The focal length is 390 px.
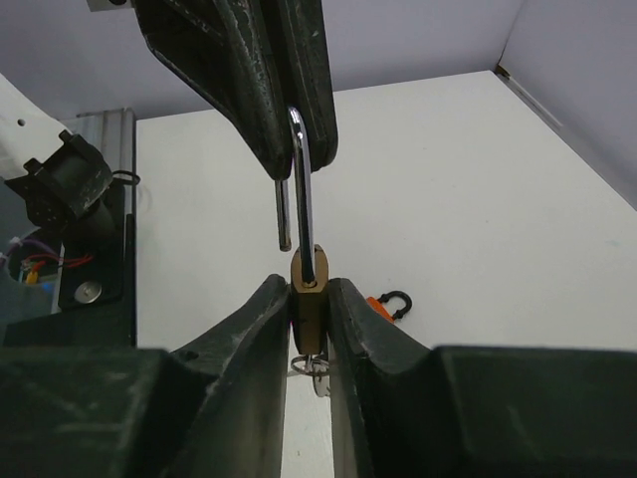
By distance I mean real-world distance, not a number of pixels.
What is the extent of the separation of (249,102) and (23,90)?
718 mm

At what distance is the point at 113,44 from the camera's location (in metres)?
0.604

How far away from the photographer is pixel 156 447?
1.17 inches

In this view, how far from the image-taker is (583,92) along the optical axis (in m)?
0.649

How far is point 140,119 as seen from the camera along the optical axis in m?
0.712

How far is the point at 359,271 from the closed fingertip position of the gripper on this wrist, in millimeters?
347

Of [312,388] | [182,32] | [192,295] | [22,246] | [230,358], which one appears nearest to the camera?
[230,358]

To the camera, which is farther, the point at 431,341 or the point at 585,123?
the point at 585,123

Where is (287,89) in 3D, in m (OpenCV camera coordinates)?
(-0.008, -0.038, 0.102)

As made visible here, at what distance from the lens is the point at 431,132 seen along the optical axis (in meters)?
0.666

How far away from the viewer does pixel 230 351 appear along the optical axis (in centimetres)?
7.6

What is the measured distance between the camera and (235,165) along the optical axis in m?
0.606

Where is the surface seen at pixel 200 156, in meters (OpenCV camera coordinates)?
(-0.183, -0.125, 0.617)

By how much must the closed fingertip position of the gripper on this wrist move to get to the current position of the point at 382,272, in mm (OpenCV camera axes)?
(86, 27, 340)

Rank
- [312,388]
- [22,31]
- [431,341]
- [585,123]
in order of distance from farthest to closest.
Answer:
[585,123] → [22,31] → [431,341] → [312,388]

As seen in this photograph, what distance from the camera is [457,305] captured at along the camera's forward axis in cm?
46.3

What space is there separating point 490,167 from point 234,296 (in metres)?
0.439

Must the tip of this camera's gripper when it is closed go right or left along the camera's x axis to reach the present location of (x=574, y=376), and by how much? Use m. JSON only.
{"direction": "right", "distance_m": 0.024}

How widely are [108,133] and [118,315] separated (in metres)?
0.342

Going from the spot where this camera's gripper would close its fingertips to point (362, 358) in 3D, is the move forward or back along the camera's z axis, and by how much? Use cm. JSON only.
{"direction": "back", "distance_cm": 7.8}

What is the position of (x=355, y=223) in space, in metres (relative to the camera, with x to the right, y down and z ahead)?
(0.055, -0.017, 0.538)

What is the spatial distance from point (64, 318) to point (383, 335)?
1.552ft

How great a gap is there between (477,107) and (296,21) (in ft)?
2.343

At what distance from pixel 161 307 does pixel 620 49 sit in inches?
29.22

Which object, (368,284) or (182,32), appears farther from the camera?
(368,284)

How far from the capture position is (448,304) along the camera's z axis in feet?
1.519
